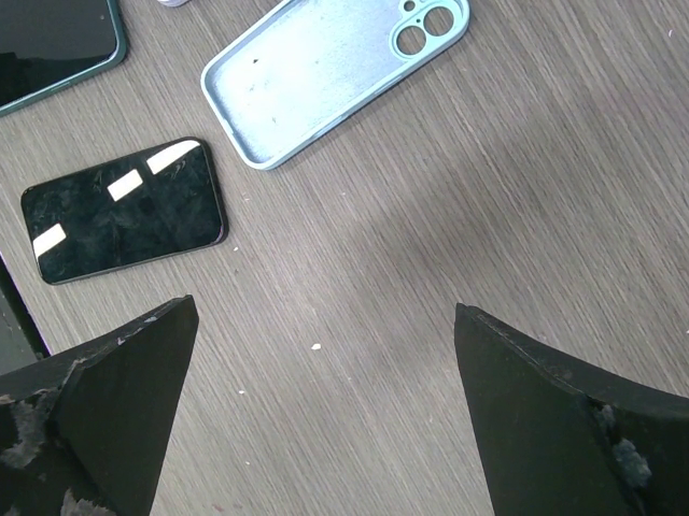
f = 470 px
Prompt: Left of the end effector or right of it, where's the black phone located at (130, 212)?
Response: left

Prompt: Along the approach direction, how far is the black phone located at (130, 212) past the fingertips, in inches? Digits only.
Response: 5.4

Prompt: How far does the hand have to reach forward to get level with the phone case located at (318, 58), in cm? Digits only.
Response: 18.2

